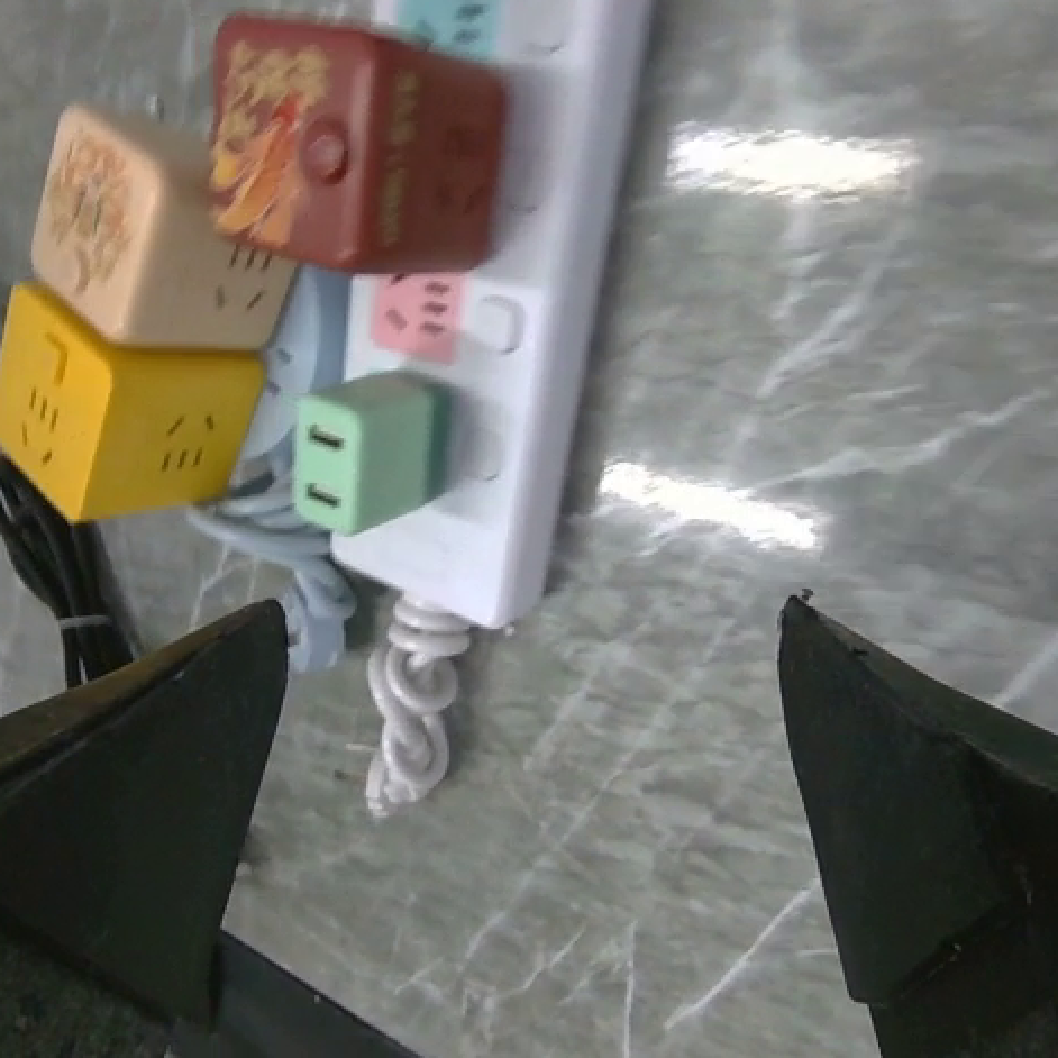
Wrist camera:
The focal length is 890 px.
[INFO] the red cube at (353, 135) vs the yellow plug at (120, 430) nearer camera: the red cube
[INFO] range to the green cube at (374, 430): 25 cm
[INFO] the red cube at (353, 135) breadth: 7 cm
